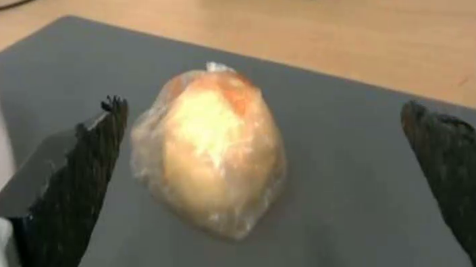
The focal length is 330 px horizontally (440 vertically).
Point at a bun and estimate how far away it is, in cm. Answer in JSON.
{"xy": [216, 151], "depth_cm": 17.7}
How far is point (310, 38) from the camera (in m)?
0.352
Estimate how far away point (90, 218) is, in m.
0.093
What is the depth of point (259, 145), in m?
0.179
